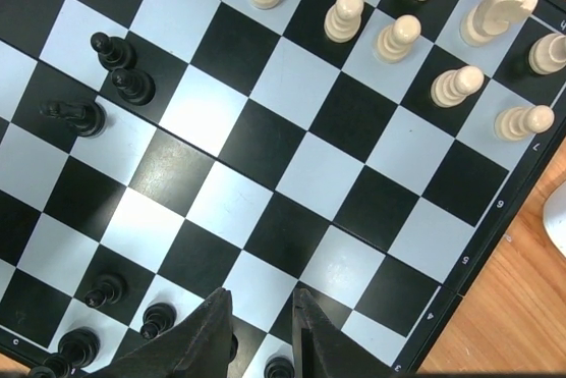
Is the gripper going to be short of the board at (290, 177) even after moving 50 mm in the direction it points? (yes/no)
yes
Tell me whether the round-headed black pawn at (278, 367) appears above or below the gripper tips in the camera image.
below
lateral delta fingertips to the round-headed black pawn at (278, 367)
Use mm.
right: 6 mm
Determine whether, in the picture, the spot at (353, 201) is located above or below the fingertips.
above
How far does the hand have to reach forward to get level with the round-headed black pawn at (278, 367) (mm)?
roughly 12 mm
